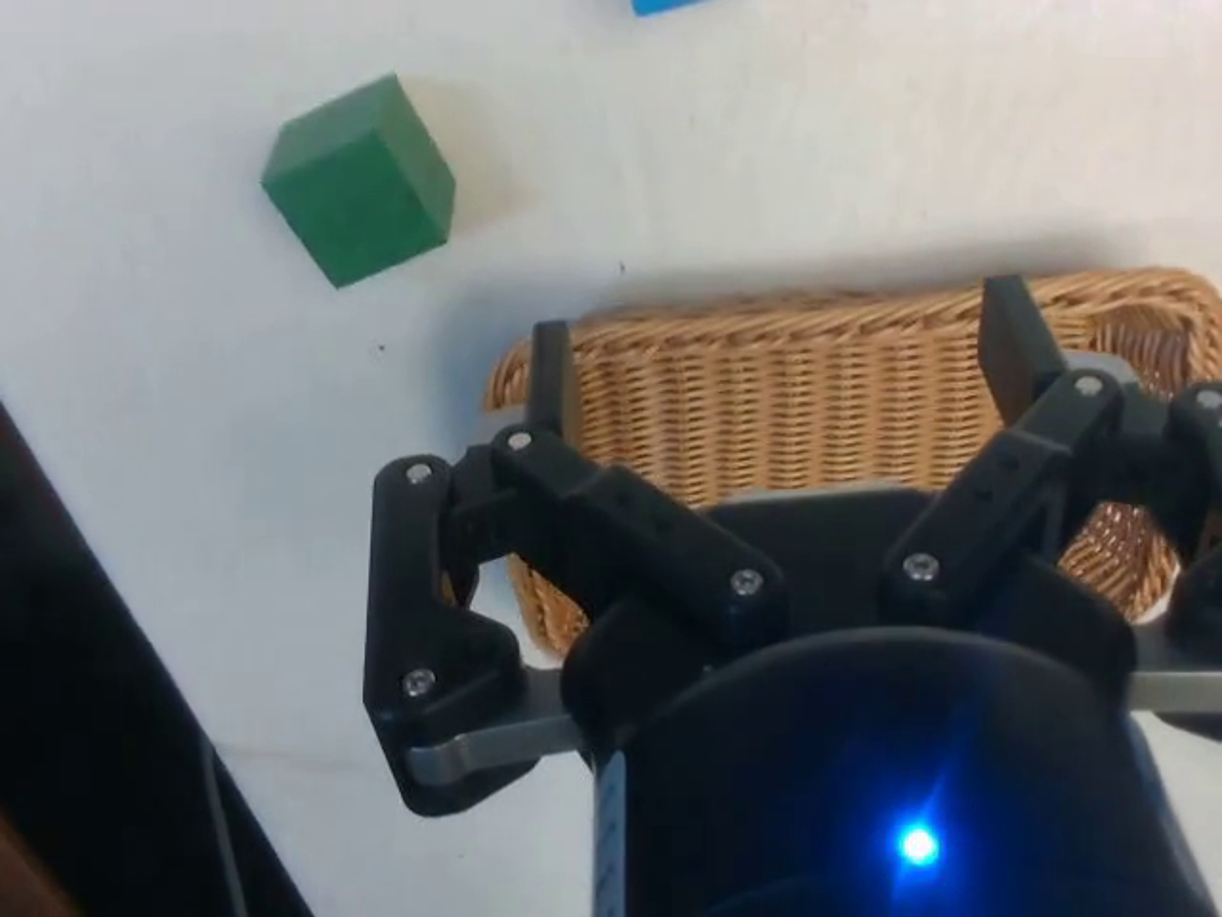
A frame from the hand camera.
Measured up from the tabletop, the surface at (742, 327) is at 0.060 metres.
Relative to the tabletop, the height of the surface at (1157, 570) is 0.064 metres.
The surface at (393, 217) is 0.051 metres above the tabletop.
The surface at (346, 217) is 0.052 metres above the tabletop.
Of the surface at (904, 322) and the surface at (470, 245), the surface at (904, 322) is higher.
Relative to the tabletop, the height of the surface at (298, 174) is 0.051 metres.
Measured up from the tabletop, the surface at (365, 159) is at 0.051 metres.
